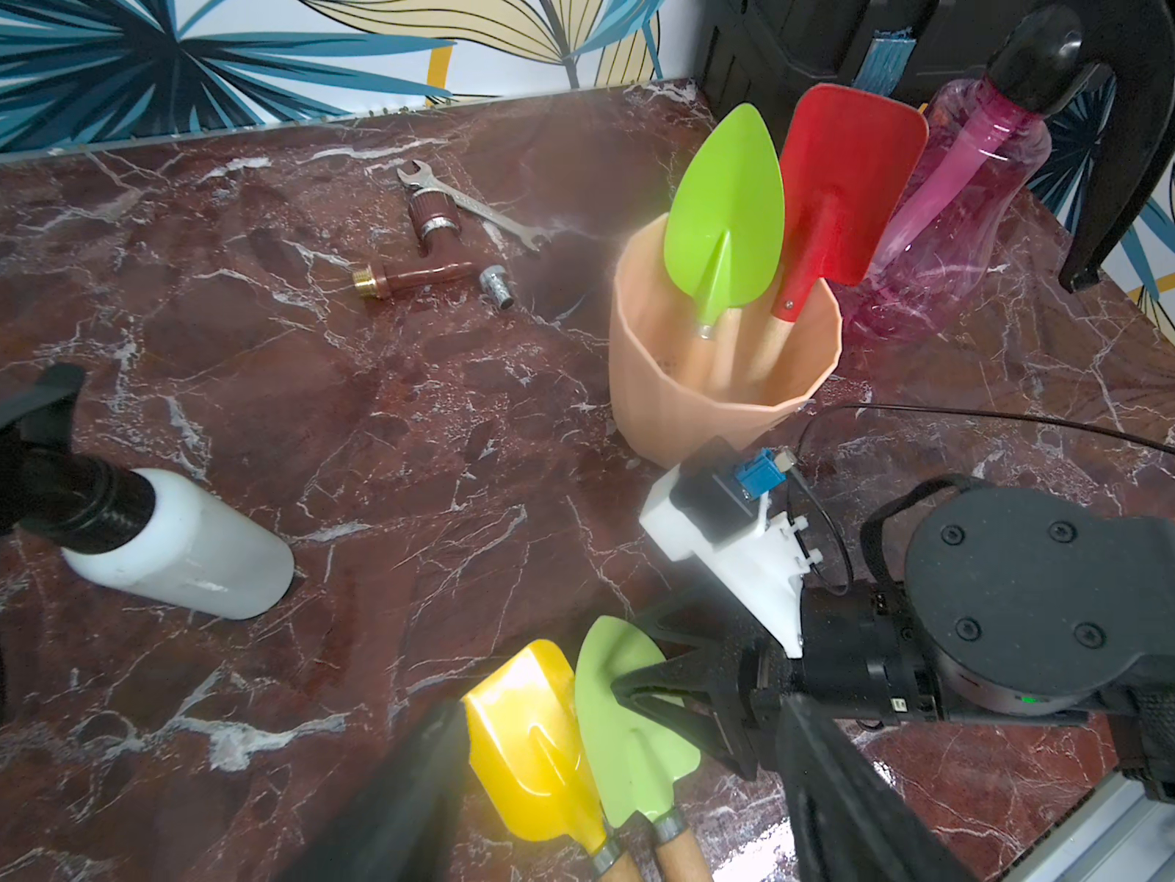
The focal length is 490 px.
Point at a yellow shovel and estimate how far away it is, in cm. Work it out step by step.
Position in the image: (526, 742)
Endpoints: (488, 794), (586, 761)
Size in pixels = sqrt((586 - 488)^2 + (794 - 761)^2) = 103 px
True size ≈ 5.3 cm
Depth = focal length * true size / size in pixels = 490 * 5.3 / 103 = 25.2 cm
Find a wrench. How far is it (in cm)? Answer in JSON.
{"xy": [468, 203], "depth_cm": 43.8}
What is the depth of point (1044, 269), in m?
0.551
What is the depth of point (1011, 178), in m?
0.324
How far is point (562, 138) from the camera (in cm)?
50.4
